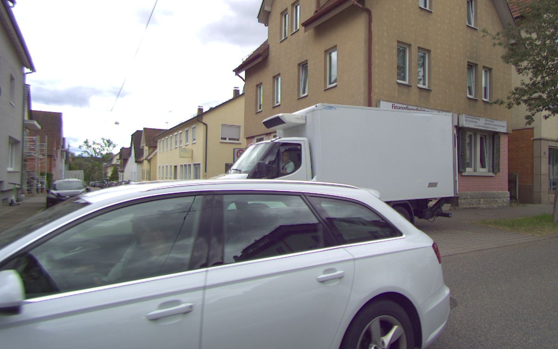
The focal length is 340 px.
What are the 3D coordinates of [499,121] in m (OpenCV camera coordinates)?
(10.15, -2.33, 15.53)

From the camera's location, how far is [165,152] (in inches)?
1543

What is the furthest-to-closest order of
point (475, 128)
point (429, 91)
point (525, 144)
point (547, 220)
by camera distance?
point (525, 144)
point (475, 128)
point (429, 91)
point (547, 220)

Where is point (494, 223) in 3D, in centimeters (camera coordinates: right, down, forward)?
(636, 139, 1005)

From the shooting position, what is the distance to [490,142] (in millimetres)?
15661

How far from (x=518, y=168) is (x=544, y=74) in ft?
34.8

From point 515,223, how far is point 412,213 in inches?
371

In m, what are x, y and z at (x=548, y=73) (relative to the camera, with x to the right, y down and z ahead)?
(7.78, -2.80, 9.71)

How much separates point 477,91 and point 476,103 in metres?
0.53

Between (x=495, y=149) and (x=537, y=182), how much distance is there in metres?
4.64

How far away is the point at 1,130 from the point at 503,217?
22.0 metres

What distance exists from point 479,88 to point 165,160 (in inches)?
1293

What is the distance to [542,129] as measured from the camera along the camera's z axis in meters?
18.2

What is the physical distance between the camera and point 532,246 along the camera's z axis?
728cm

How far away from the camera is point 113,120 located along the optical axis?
98.2 ft

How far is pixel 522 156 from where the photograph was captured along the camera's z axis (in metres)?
18.5

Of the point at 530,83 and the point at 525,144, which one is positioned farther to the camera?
the point at 525,144

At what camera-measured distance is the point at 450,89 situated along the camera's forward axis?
556 inches

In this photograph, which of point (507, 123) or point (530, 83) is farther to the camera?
point (507, 123)

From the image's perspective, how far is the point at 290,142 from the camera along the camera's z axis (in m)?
7.29

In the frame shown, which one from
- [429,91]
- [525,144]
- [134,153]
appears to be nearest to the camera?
[429,91]

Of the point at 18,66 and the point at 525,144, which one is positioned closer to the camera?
the point at 525,144

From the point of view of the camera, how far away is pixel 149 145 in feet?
167
